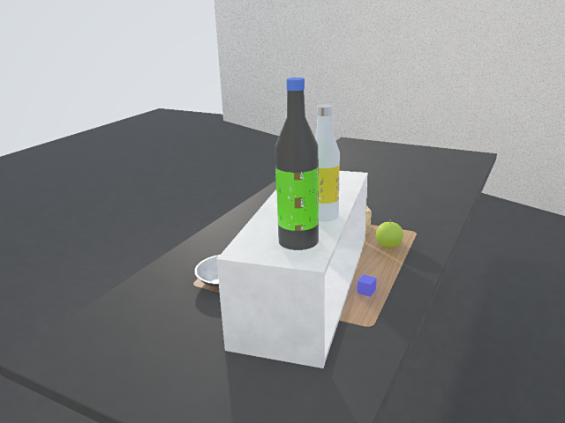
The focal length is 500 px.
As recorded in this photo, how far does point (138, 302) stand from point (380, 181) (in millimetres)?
1000

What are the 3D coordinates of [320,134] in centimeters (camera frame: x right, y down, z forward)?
(7.3, -14.9, 97.3)

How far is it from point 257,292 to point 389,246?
0.537 meters

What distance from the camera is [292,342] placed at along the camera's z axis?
3.022ft

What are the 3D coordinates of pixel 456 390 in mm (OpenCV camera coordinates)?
(699, 720, 2016)

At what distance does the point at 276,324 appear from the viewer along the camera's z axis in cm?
91.6

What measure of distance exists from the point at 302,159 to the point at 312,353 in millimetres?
355

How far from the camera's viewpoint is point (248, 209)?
1.615 m

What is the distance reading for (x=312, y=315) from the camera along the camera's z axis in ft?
2.899

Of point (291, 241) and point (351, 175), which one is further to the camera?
point (351, 175)

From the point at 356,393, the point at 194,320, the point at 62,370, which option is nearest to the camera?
the point at 356,393

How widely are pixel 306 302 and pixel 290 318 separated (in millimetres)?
49

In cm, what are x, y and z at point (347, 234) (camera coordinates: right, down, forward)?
(17.6, 6.4, 136.7)

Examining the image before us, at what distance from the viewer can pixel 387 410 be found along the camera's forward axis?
6.347 ft

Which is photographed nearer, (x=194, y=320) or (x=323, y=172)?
(x=323, y=172)

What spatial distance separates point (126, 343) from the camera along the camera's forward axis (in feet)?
3.313

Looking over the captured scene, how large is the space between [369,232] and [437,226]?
20.6 cm

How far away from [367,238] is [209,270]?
0.452 metres

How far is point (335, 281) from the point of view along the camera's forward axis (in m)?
1.177

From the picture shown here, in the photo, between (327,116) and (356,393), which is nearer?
(356,393)

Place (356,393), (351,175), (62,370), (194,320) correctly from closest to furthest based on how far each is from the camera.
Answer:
(356,393), (62,370), (194,320), (351,175)

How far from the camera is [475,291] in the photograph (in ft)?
8.754

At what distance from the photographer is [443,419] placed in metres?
1.887
